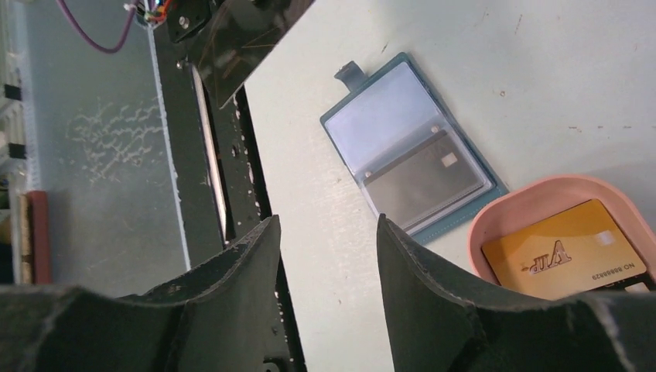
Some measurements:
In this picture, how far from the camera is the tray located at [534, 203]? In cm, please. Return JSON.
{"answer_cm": 24.0}
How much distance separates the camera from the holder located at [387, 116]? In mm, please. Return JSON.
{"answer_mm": 302}
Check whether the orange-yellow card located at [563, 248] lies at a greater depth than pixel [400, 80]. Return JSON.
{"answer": false}
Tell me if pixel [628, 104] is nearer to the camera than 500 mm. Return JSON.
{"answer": true}
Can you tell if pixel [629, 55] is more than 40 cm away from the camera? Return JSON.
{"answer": false}
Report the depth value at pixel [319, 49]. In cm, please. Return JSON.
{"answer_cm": 35.2}
